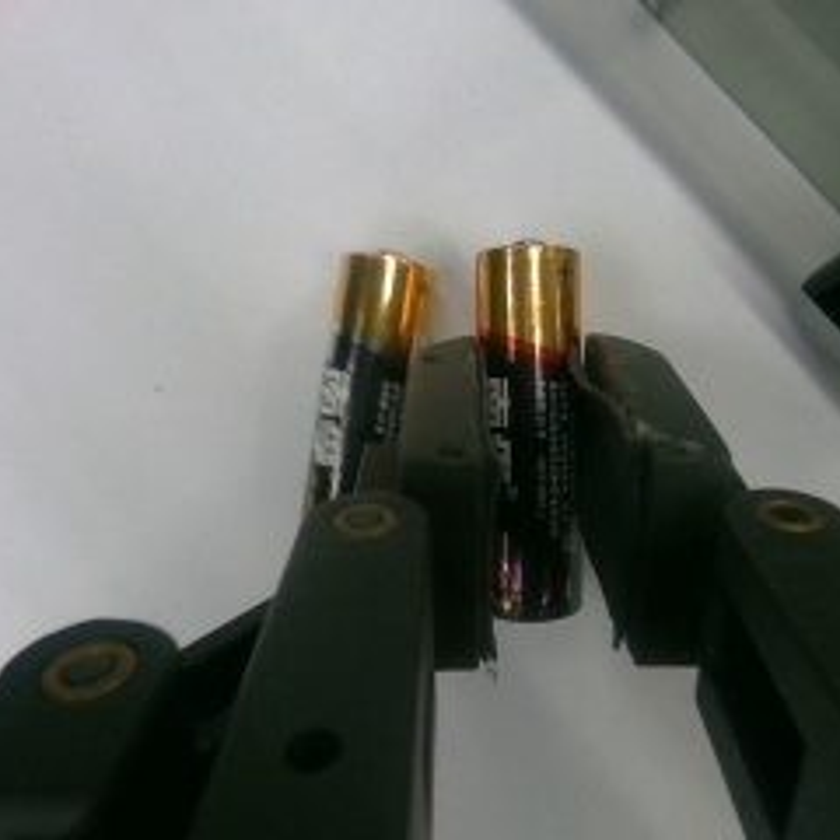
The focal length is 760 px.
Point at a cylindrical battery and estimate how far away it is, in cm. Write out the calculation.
Position in the image: (530, 271)
Opposite edges: (528, 243), (528, 617)
Apparent size = 617 - 243 = 374 px
Actual size: about 4.6 cm
Depth = focal length * actual size / apparent size = 760 * 4.6 / 374 = 9.3 cm
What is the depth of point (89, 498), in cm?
12.4
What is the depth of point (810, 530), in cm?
6.8
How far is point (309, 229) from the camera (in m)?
0.120
